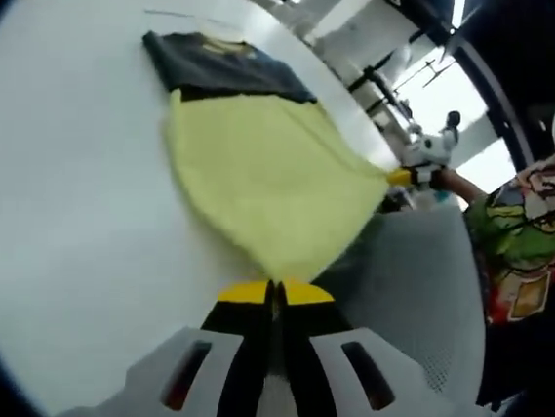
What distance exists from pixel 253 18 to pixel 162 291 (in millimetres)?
895

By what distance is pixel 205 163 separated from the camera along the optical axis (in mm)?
185

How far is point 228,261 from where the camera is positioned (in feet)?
0.559

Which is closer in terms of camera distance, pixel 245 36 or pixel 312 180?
pixel 312 180

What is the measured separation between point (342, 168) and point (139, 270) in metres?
0.317

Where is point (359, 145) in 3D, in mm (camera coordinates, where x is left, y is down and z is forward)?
(-209, -158, 480)

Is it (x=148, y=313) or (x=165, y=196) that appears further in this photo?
(x=165, y=196)

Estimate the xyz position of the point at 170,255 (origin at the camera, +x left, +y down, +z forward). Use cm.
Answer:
(8.1, 3.7, 14.1)

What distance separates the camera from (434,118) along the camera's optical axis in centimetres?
279.5

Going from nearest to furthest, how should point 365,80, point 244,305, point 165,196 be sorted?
point 244,305
point 165,196
point 365,80

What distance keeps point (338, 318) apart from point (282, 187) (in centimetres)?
17.1

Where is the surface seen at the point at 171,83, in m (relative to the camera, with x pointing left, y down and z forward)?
(0.126, -0.145, 0.189)

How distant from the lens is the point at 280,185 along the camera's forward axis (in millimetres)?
229

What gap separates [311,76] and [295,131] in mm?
354

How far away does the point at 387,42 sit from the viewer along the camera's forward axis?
2.957 m

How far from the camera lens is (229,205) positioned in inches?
7.01

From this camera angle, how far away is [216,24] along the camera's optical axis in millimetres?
344

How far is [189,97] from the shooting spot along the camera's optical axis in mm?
208

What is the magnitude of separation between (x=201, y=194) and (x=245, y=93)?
192 mm

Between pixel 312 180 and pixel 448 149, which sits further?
pixel 448 149

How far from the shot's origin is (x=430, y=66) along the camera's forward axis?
1.154m

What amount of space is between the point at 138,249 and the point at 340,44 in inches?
211.65

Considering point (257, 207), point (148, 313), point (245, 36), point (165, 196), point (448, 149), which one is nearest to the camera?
point (148, 313)
